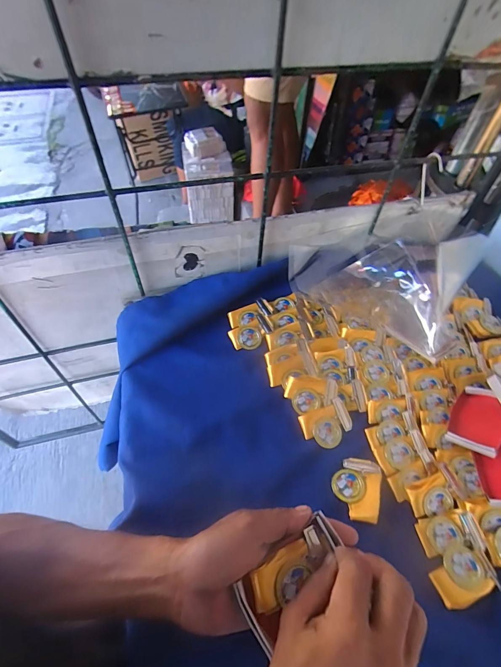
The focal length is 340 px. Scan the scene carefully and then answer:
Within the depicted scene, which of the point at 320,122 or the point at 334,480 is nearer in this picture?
the point at 334,480

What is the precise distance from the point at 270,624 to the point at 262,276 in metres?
0.453

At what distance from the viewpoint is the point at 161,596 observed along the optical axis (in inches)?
9.97

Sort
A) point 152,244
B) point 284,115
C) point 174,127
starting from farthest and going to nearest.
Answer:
point 174,127 > point 284,115 > point 152,244

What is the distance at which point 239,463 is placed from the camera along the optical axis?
1.366 feet

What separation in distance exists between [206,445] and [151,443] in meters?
0.071

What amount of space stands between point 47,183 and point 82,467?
6.696ft

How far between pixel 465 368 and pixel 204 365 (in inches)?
15.15

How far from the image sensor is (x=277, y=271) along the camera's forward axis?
1.900ft

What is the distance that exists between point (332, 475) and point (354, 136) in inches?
64.84

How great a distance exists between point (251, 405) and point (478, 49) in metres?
0.539

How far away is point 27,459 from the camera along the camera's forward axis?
4.301ft

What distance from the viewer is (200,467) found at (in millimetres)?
410

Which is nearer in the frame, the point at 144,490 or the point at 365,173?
the point at 144,490

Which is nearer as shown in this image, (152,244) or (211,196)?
(152,244)

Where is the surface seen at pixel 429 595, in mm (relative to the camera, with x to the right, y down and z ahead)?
(183, 268, 342)

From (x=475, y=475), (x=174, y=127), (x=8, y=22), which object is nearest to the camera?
(x=8, y=22)

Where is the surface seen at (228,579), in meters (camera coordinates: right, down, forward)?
(-0.016, 0.183, 0.249)

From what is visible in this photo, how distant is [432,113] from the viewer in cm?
152.1

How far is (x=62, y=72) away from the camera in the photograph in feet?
1.100

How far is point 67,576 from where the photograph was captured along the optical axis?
10.63 inches

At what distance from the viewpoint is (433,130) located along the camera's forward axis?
1593 mm

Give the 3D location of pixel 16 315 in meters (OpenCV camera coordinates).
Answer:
(-0.391, -0.030, 0.559)
